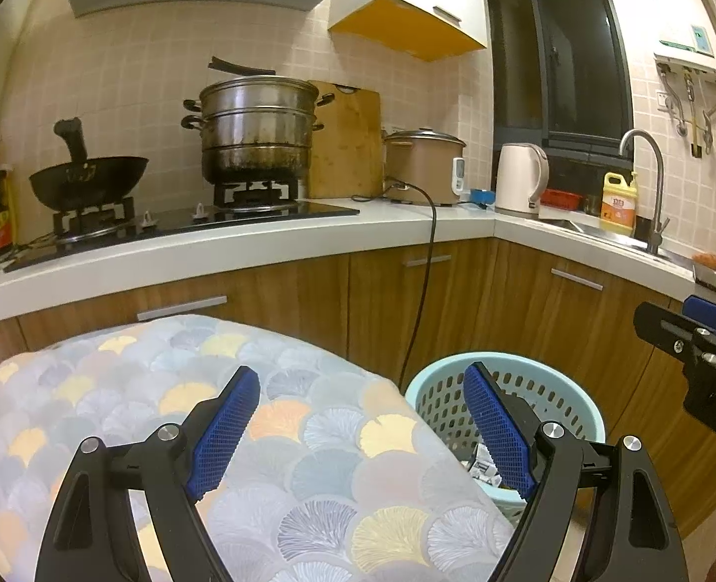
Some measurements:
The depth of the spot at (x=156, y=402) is 23 cm.
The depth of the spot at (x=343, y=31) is 85 cm.
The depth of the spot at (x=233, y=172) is 60 cm.
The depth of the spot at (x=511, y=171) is 83 cm.
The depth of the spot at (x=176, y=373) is 27 cm.
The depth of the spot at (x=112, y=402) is 21 cm.
